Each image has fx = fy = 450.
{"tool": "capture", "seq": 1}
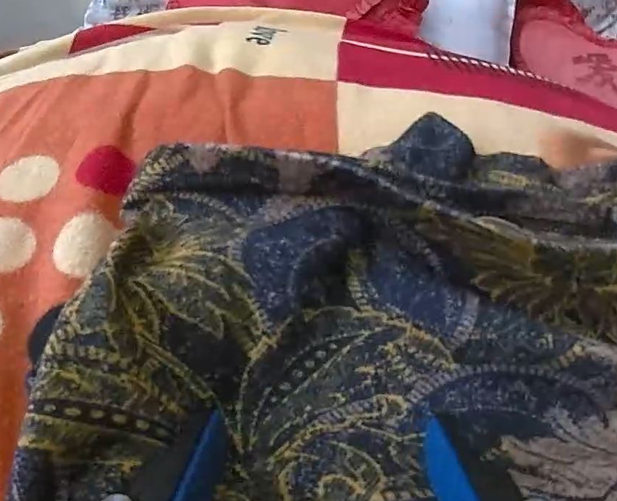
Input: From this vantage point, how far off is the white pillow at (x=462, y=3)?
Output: 0.63 metres, roughly.
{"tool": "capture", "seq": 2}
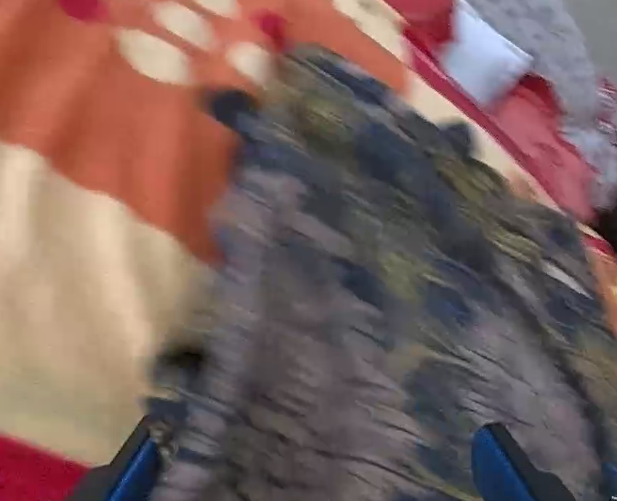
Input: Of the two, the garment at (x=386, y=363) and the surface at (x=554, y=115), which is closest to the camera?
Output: the garment at (x=386, y=363)
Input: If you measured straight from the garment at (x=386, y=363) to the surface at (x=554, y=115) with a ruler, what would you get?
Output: About 1.07 metres, straight-line.
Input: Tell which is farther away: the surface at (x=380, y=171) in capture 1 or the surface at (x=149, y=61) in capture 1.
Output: the surface at (x=149, y=61) in capture 1
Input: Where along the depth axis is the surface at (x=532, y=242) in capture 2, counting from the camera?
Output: Maybe 0.31 metres.
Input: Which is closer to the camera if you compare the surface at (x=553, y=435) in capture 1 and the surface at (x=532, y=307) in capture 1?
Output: The nearer one is the surface at (x=553, y=435) in capture 1.
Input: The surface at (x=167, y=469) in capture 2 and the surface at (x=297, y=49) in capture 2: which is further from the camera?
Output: It would be the surface at (x=297, y=49) in capture 2.
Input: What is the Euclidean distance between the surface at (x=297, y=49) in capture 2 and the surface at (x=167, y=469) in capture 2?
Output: It comes to 0.24 metres.
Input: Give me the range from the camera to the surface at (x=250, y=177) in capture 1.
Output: Looks like 0.16 metres.
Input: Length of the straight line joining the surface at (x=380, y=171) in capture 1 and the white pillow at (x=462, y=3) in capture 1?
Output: My estimate is 0.65 metres.
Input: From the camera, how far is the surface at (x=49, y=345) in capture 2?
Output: I'd estimate 0.10 metres.
